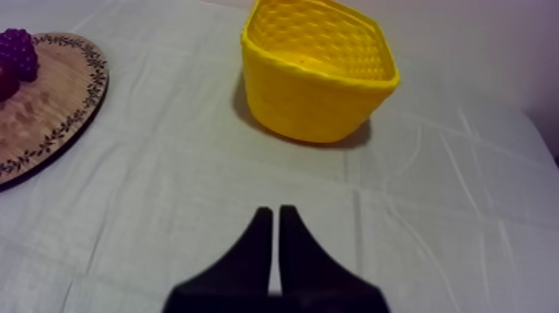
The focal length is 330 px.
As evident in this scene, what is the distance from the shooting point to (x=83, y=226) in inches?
9.38

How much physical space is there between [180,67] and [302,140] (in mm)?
196

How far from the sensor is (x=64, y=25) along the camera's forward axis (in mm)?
419

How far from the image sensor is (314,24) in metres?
0.45

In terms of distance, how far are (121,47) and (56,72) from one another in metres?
0.11

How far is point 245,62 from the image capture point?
0.32 metres

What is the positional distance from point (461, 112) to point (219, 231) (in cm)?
48.6

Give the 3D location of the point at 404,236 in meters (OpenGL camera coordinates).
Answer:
(0.124, -0.085, -0.323)

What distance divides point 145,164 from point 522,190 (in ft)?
1.84

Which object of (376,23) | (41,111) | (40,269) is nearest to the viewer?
(40,269)

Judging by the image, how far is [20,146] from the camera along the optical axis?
257 mm

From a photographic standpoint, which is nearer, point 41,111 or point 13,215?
point 13,215

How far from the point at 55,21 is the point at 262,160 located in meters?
0.46

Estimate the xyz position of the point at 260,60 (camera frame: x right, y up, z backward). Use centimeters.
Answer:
(-2.6, 9.0, -29.0)

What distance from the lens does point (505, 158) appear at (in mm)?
487

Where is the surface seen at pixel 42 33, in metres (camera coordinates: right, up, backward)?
(-0.390, 0.197, -0.376)

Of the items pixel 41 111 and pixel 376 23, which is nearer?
pixel 41 111

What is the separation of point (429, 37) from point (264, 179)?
1.599 ft

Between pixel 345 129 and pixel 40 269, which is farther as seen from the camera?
pixel 345 129

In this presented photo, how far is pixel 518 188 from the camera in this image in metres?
0.44

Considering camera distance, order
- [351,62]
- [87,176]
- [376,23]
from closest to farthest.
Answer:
[87,176] → [376,23] → [351,62]

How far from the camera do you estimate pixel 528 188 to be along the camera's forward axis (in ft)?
1.48

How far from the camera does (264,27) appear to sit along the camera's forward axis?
1.400 ft
